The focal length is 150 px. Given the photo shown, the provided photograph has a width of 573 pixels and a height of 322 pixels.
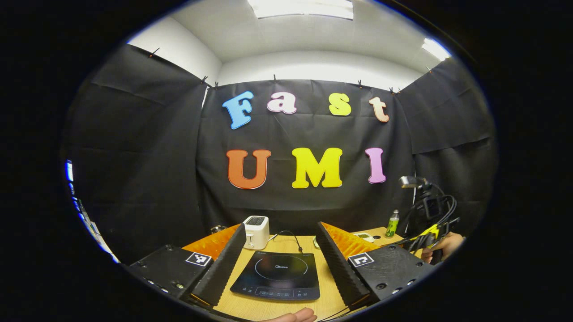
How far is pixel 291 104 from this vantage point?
36.36 inches

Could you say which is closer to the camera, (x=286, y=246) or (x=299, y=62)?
(x=286, y=246)

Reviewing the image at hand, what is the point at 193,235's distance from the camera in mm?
706

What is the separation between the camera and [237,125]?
3.008 feet

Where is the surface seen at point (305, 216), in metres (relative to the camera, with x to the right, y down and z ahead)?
(0.131, 0.373, 0.825)

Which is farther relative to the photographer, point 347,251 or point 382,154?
point 382,154

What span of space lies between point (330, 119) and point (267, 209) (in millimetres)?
781

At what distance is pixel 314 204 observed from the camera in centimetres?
83.7

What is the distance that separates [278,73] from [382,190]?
4.405 ft

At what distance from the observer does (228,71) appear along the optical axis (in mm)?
1313

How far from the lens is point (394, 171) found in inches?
31.43

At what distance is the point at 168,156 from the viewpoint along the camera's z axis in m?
0.638

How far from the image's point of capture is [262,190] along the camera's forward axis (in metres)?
0.860

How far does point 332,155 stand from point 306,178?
9.23 inches

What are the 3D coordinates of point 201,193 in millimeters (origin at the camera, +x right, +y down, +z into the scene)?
(-581, 243, 860)

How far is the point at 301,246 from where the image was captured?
2.059 feet

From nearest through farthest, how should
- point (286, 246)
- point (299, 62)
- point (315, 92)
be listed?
point (286, 246) → point (315, 92) → point (299, 62)

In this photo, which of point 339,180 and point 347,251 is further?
point 339,180

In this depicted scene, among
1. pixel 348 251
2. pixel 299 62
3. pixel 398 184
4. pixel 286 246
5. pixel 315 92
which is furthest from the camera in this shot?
pixel 299 62

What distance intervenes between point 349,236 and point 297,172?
76.4 centimetres

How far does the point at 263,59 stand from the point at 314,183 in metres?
1.671

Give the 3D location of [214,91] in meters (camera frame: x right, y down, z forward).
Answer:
(-0.595, -0.688, 0.967)

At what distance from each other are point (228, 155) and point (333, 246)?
908 millimetres
